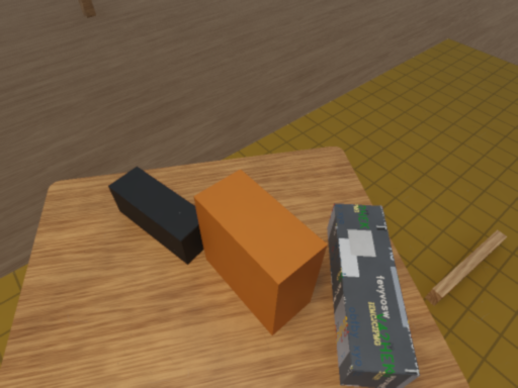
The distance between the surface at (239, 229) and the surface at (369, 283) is 5 inches.
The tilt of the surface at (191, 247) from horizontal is 90°.
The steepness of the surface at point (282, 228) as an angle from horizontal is 0°.
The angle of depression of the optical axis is 49°.
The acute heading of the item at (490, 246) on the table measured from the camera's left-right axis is 36°.
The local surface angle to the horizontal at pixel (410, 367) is 0°.
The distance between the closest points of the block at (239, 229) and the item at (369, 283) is 1 inch.
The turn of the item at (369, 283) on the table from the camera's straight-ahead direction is 3°.
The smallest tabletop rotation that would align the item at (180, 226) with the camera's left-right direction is 38°.
